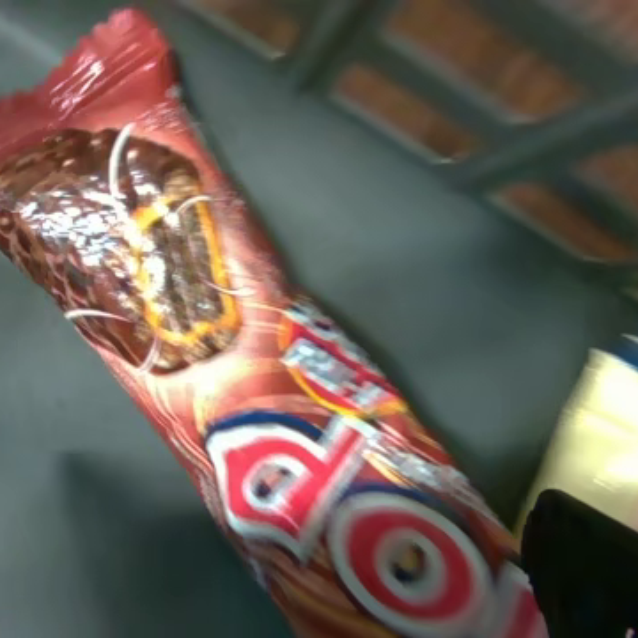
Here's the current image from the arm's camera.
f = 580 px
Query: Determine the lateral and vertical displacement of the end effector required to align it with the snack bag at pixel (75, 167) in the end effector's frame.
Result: Left: 34 mm, then up: 49 mm.
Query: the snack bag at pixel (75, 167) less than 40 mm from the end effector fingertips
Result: No.
